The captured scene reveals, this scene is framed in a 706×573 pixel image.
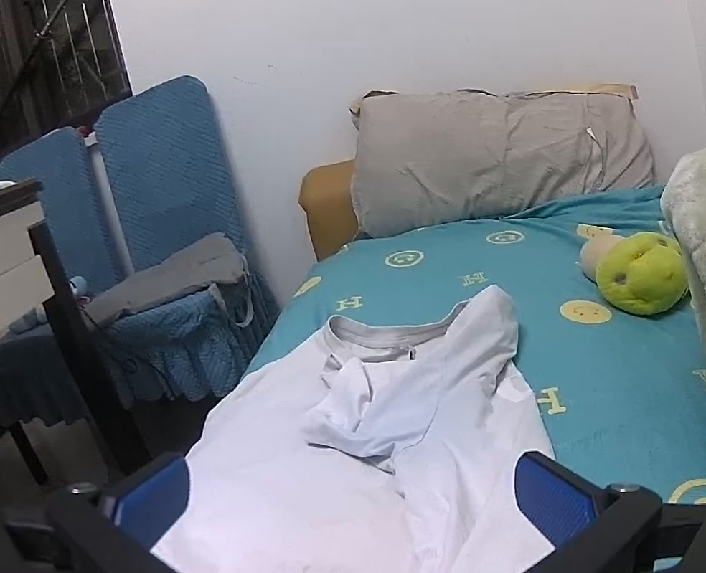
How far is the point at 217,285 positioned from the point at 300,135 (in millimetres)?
480

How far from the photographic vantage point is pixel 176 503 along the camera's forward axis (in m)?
0.114

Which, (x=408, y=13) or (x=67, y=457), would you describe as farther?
(x=67, y=457)

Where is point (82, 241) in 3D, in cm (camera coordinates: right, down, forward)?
(-80.1, -14.6, 144.5)

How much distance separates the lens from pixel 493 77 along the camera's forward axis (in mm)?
1222

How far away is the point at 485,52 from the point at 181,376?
1.053m

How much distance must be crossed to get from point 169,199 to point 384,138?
0.620m

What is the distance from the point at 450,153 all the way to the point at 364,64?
0.356m

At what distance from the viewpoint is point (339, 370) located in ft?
2.031

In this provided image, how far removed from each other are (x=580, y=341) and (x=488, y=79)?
0.865m

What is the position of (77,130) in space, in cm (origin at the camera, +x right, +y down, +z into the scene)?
(-82.5, -48.6, 141.5)

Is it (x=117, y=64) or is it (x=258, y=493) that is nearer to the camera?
(x=258, y=493)

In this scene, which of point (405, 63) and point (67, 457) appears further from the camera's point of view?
point (67, 457)

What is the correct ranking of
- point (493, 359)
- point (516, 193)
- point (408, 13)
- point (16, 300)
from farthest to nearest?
point (408, 13) → point (516, 193) → point (16, 300) → point (493, 359)

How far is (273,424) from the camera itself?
56.0 centimetres

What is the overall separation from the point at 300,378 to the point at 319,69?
931 mm

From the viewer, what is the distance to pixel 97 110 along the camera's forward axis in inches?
57.15

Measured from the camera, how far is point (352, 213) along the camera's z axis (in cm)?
124.7

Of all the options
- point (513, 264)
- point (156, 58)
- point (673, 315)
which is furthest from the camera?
point (156, 58)

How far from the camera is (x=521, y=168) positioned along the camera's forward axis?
107.1 centimetres

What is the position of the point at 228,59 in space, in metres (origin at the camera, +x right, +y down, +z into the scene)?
(-0.329, -0.610, 1.313)

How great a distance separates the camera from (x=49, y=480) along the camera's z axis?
1297mm

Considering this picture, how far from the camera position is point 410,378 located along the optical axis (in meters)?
0.536
